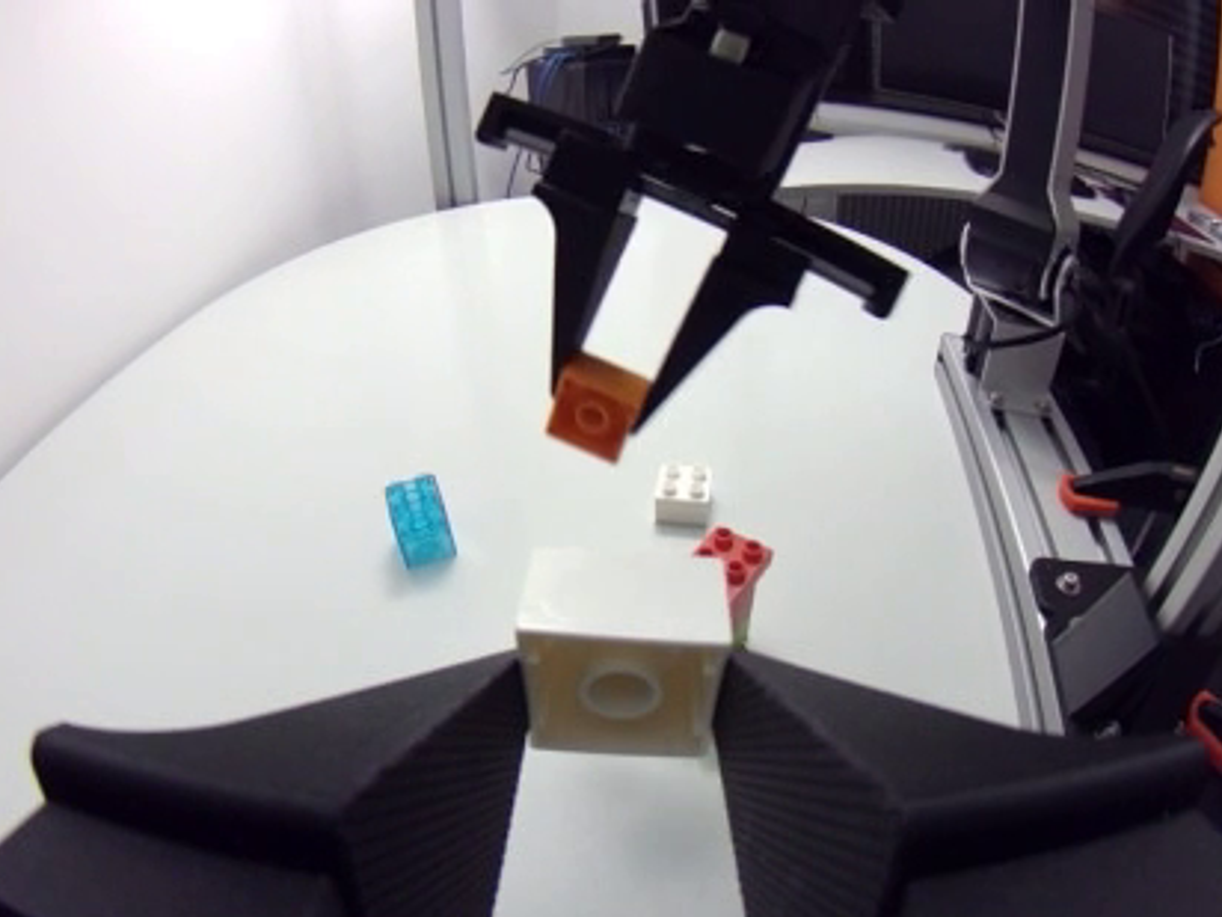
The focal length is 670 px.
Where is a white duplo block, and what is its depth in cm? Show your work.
Location: (624, 621)
Endpoints: (516, 648), (727, 655)
Apparent size = sqrt((727 - 516)**2 + (655 - 648)**2) = 211 px
Actual size ~ 3.2 cm
Depth = focal length * actual size / apparent size = 670 * 3.2 / 211 = 10.2 cm
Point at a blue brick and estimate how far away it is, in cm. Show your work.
Location: (419, 517)
Endpoints: (408, 482), (431, 562)
Apparent size = sqrt((431 - 408)**2 + (562 - 482)**2) = 83 px
Actual size ~ 4.8 cm
Depth = focal length * actual size / apparent size = 670 * 4.8 / 83 = 38.7 cm
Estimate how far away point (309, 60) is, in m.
0.860
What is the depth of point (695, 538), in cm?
38.9
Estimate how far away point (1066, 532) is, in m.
0.319
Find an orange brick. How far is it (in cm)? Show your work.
Location: (597, 390)
Endpoints: (576, 446), (612, 365)
Apparent size = sqrt((612 - 576)**2 + (446 - 365)**2) = 89 px
Actual size ~ 3.3 cm
Depth = focal length * actual size / apparent size = 670 * 3.3 / 89 = 24.8 cm
